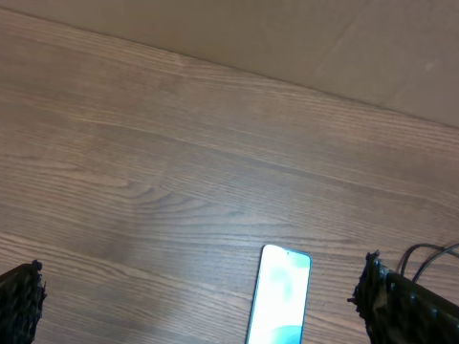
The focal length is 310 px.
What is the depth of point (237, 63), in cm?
55.8
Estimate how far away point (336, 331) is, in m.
0.45
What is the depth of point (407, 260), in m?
0.49
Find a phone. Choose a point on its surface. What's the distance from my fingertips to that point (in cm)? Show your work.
Where the fingertips would meet: pixel (188, 282), depth ≈ 9.5 cm
Phone: pixel (281, 306), depth ≈ 44.8 cm
Ahead = object depth − fingertip depth = 44.8 − 9.5 = 35.3 cm
Right of the fingertips ≈ 13.2 cm
Down from the fingertips ≈ 16.0 cm
Distance = √(ahead² + right² + down²) = √(35.3² + 13.2² + 16.0²) = 40.9 cm
